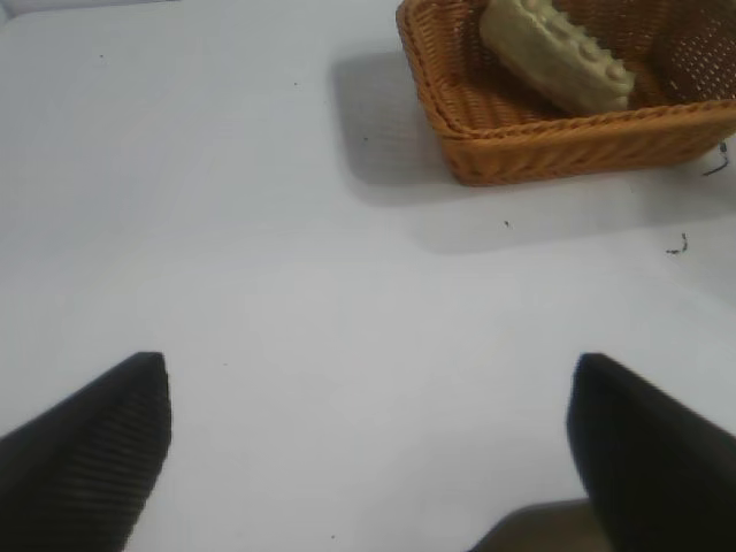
* **point column 637, row 113 depth from viewpoint (centimetres):** 38.1
* **point column 537, row 117 z-depth (centimetres):** 48.0
* **point column 358, row 171 distance to camera (centimetres):** 45.6
* **distance from camera to point column 28, row 330 (centimetres):** 37.9
* **point column 74, row 466 camera range (centimetres):** 8.7
* **lens-to-point column 662, row 250 distance (centimetres):** 41.0
